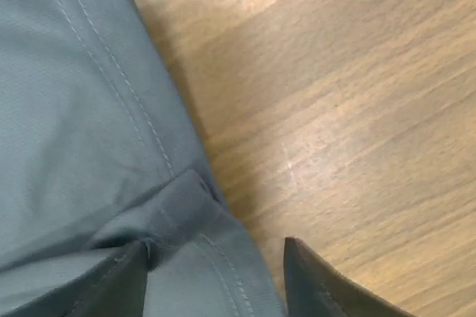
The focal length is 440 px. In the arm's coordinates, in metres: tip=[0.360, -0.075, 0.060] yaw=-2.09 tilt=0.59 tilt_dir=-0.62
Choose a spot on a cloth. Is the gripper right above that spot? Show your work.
Cloth: pixel (36, 145)
Where the gripper would land: (212, 223)
Offset right in the picture: about -0.066 m
Offset up in the picture: about 0.033 m
Picture right, in the arm's axes = (cos(yaw), sin(yaw)) = (cos(-2.09), sin(-2.09)) = (-0.496, -0.868)
Picture up, in the arm's axes = (-sin(yaw), cos(yaw)) = (0.868, -0.496)
Move = offset right * picture right + offset up * picture up = -0.066 * (-0.496, -0.868) + 0.033 * (0.868, -0.496) = (0.061, 0.041) m
Goal = tip + move = (0.360, -0.075) + (0.061, 0.041) = (0.421, -0.034) m
Length of the move = sqrt(0.061^2 + 0.041^2) = 0.073 m
Lined up (within 0.02 m)? 0.073 >= 0.02, so no
